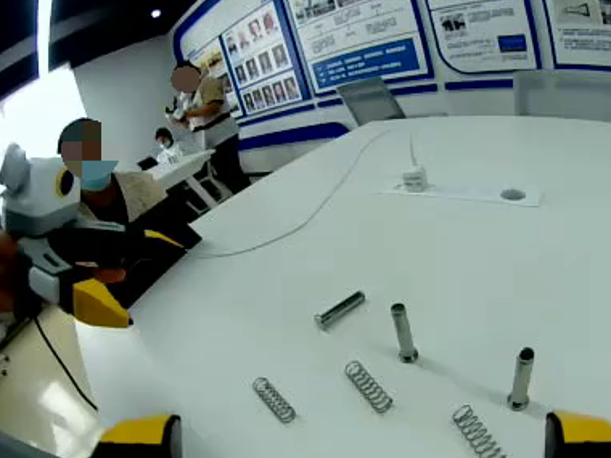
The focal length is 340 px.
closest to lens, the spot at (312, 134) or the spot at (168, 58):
The spot at (312, 134).
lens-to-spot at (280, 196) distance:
77 centimeters.
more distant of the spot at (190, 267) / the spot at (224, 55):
The spot at (224, 55).
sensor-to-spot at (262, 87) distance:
335 centimeters.
